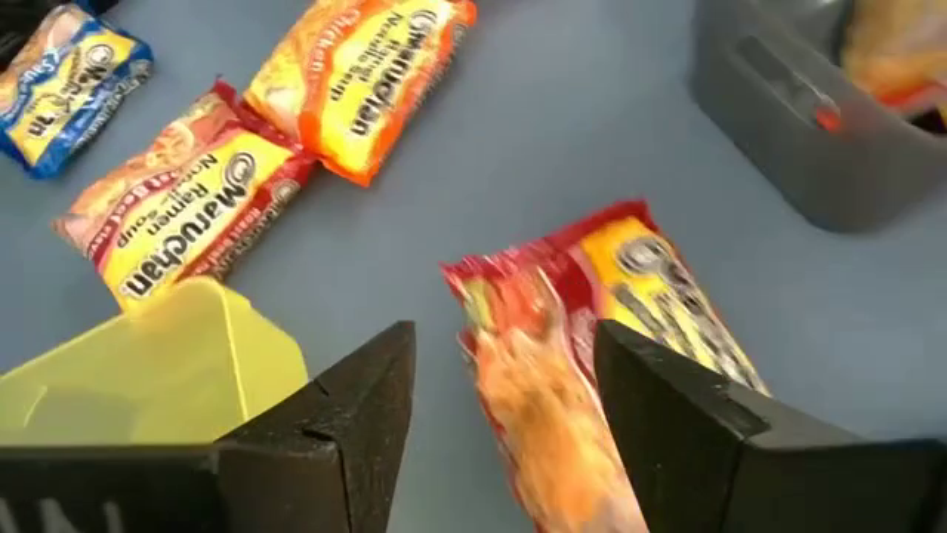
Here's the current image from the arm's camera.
Suppose the image were accidentally flipped top-to-bottom. On which side of centre would the red Maruchan noodle packet @ (166, 221) then be, left or right? left
Holding the gripper still, which way must the red Maruchan noodle packet @ (166, 221) be shifted, left or right as the camera sees it, to end up at the gripper? right
